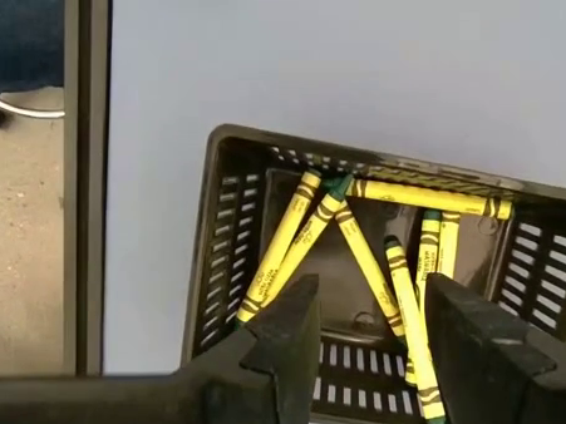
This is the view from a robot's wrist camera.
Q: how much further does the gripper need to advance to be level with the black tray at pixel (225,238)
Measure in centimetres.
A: Estimated 6.1 centimetres.
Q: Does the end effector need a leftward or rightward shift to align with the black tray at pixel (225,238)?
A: Going by the photo, left.
